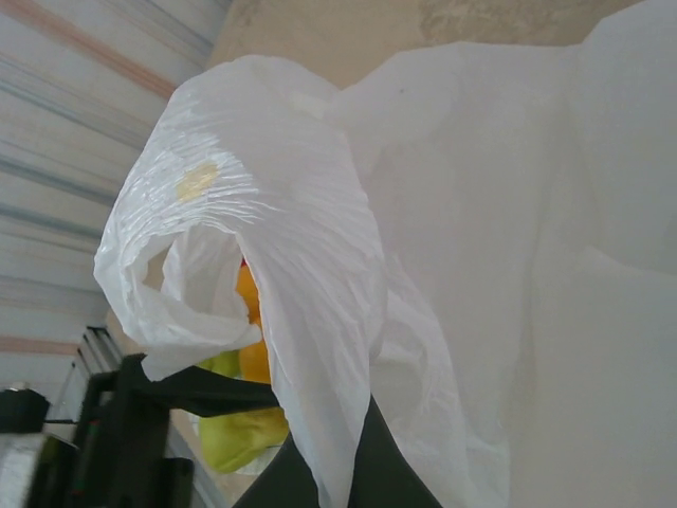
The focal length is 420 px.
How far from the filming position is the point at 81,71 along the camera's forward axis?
0.670 m

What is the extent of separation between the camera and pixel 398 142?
0.365 m

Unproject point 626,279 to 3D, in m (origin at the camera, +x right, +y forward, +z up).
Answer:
(0.175, 0.248, -0.017)

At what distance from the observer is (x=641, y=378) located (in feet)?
0.769

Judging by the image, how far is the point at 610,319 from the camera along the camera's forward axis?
24.9cm

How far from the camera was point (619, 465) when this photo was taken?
0.232m

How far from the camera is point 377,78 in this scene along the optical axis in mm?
404

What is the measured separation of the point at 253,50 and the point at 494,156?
467mm

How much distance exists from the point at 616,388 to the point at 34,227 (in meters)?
0.817

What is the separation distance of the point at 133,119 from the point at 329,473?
2.655 feet

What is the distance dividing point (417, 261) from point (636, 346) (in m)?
0.150

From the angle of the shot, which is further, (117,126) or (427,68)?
(117,126)

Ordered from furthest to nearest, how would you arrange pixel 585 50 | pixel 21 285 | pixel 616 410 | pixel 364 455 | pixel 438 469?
pixel 21 285, pixel 585 50, pixel 438 469, pixel 616 410, pixel 364 455

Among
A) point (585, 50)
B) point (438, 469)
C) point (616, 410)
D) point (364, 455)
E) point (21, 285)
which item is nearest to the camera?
point (364, 455)

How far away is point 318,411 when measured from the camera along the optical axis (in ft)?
0.253

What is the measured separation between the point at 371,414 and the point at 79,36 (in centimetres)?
79.8

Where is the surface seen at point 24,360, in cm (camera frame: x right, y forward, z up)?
(-56.5, 75.0, -19.8)

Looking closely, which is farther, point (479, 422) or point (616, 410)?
point (479, 422)

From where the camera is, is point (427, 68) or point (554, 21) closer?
point (554, 21)

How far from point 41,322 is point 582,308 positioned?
0.848 meters

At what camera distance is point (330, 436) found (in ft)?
0.245

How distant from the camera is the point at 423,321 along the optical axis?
0.304 metres

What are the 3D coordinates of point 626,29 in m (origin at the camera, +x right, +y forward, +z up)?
(0.200, 0.284, 0.153)
